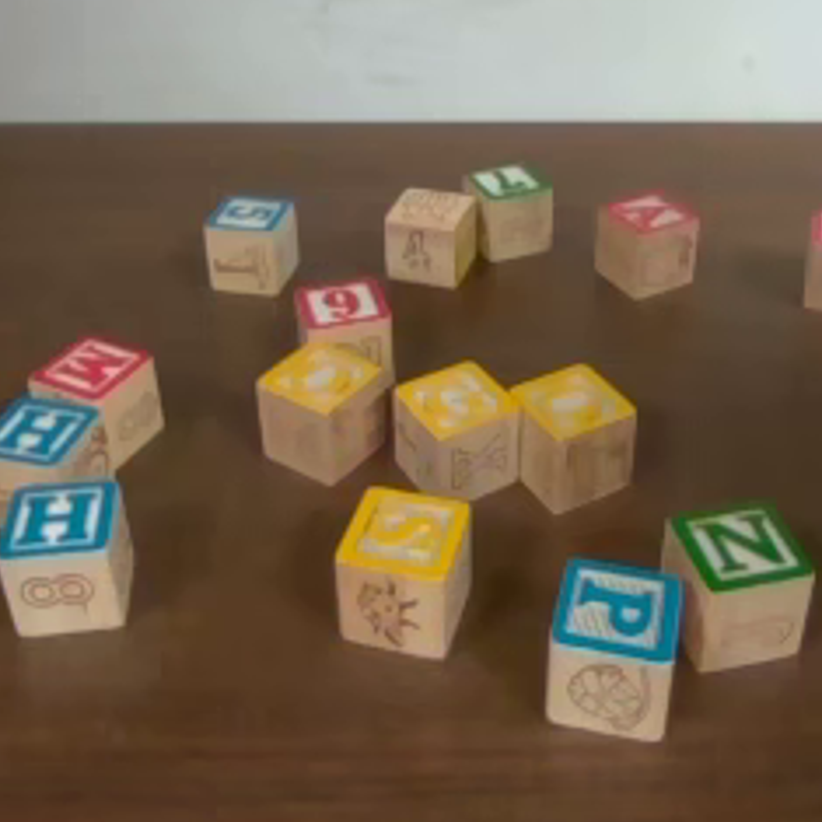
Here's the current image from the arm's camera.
Query: In which direction, rightward or leftward from the camera, would a sideways sweep of the stray cube at <617, 627> bring it into contact with the blue-faced cube at <64, 536>?
Options: leftward | rightward
Result: leftward
Query: Knock the stray cube at <617, 627> into the blue-faced cube at <64, 536>: which way does the blue-faced cube at <64, 536> go on camera, right or left?
Options: left | right
Result: left
